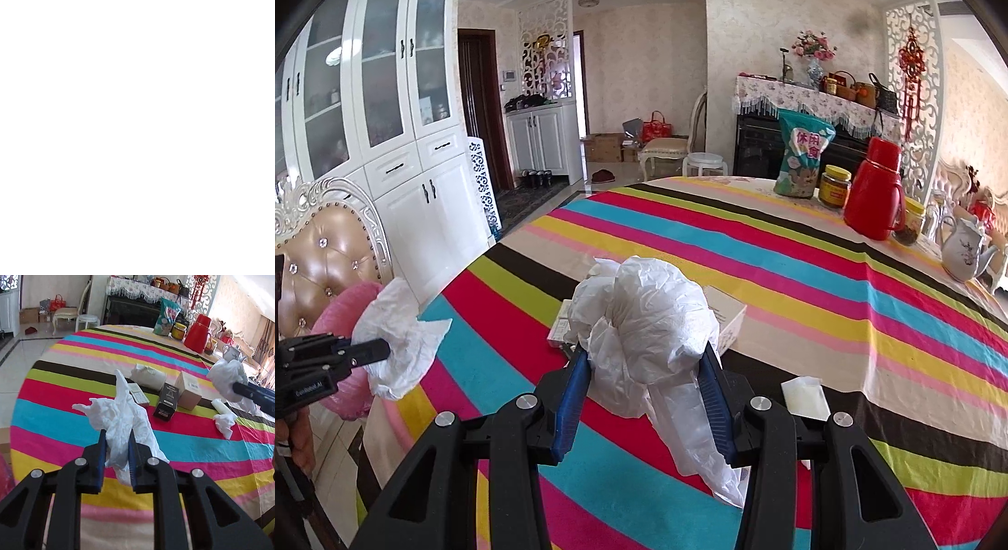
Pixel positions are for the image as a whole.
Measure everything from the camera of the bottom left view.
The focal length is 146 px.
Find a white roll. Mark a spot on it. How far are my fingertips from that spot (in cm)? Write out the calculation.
Where the fingertips would meet: at (116, 436), depth ≈ 13.1 cm
White roll: at (148, 376), depth ≈ 35.3 cm
Ahead = object depth - fingertip depth = 35.3 - 13.1 = 22.2 cm
Right of the fingertips ≈ 7.9 cm
Down from the fingertips ≈ -8.8 cm
Distance = √(ahead² + right² + down²) = √(22.2² + 7.9² + (-8.8)²) = 25.2 cm
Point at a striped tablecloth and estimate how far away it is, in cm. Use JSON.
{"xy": [61, 408], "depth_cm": 26.5}
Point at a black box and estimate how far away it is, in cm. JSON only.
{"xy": [166, 400], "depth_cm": 28.2}
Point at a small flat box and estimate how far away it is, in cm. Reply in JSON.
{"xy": [138, 395], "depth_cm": 31.3}
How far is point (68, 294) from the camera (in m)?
2.901
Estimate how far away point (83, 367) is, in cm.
38.4
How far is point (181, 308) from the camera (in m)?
2.161
